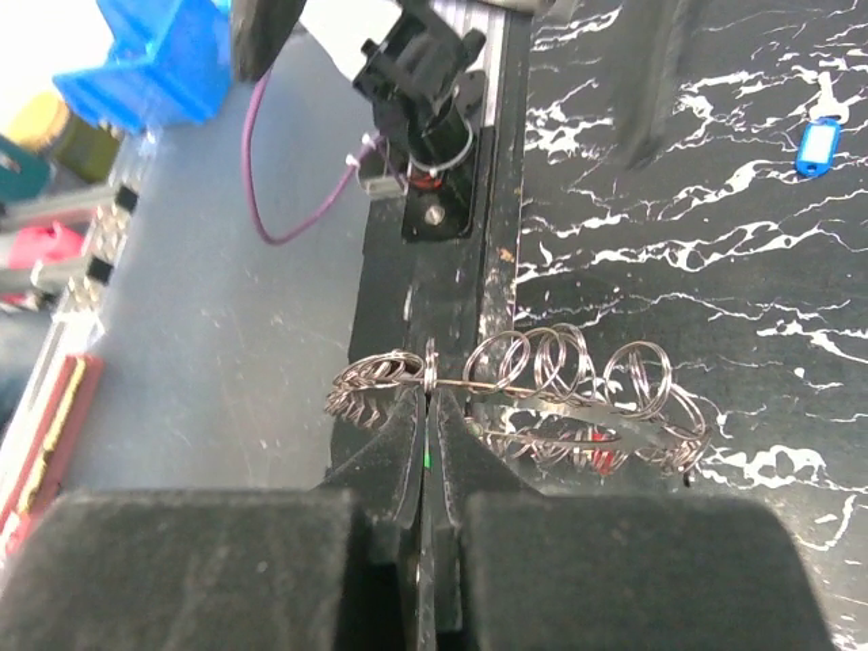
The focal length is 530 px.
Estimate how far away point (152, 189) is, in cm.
71.7
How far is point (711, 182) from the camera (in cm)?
41.6
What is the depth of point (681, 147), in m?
0.44
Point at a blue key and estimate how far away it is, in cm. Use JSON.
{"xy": [818, 148], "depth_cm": 38.6}
